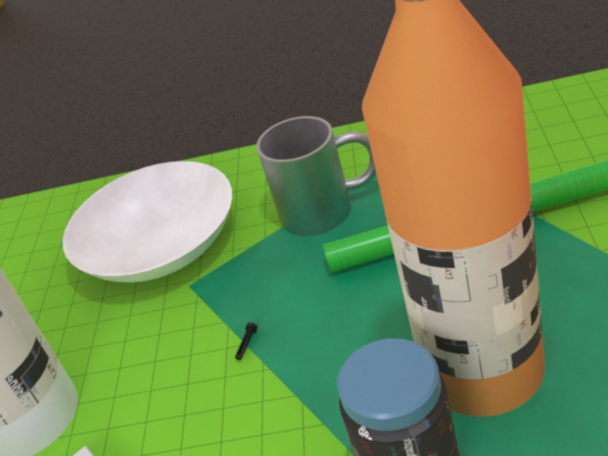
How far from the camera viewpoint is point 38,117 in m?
2.53

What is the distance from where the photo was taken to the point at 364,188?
800 millimetres

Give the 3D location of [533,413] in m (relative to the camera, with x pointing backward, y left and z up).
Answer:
(-0.563, -0.155, -0.125)

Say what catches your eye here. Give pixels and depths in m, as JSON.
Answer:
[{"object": "mug", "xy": [311, 176], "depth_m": 0.722}, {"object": "bowl", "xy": [149, 222], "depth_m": 0.835}]

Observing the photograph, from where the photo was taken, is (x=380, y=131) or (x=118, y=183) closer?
(x=380, y=131)

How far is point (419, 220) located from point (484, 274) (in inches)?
2.13

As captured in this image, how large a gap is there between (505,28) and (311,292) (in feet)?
5.80

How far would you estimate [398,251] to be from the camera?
509mm

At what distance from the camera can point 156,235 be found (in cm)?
81.5

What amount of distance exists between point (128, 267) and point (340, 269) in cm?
21.1

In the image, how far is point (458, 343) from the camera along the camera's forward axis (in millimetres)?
527

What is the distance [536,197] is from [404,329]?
166mm

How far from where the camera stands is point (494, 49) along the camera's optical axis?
43.6cm

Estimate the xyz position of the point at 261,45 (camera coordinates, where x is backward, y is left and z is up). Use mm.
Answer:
(-2547, 132, 558)

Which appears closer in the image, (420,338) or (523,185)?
(523,185)

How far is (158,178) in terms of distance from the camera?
0.84 m

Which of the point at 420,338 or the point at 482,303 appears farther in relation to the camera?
the point at 420,338

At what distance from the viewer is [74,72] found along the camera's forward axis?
107.06 inches
